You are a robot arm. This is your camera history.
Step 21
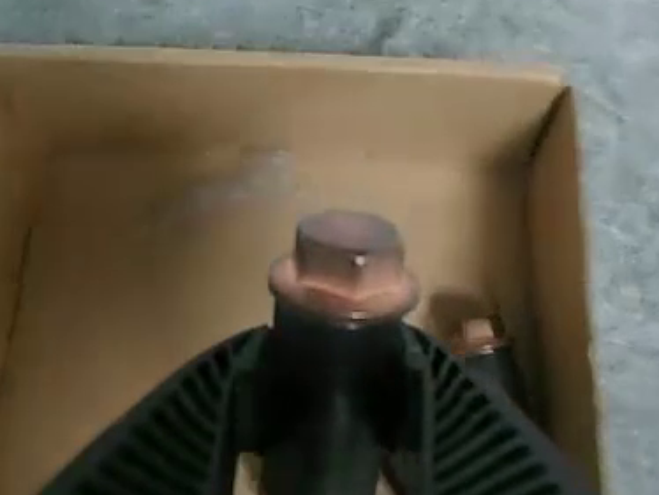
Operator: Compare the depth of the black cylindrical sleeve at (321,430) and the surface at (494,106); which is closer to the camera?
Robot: the black cylindrical sleeve at (321,430)
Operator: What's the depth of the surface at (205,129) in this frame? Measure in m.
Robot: 0.241 m
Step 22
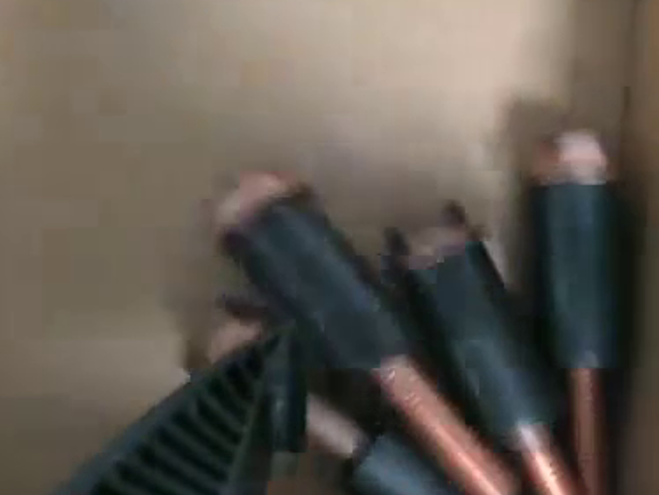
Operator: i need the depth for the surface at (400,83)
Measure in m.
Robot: 0.162 m
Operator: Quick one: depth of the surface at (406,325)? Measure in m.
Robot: 0.148 m
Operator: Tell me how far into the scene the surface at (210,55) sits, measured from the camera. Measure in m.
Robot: 0.162 m
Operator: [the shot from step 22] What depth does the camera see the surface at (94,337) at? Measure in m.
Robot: 0.157 m
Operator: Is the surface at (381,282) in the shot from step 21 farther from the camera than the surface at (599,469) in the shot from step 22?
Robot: no
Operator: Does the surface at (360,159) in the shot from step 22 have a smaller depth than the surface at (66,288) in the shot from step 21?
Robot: yes
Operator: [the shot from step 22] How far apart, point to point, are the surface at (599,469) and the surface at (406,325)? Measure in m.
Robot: 0.044 m
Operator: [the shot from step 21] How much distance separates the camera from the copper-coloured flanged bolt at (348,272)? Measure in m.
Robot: 0.114 m
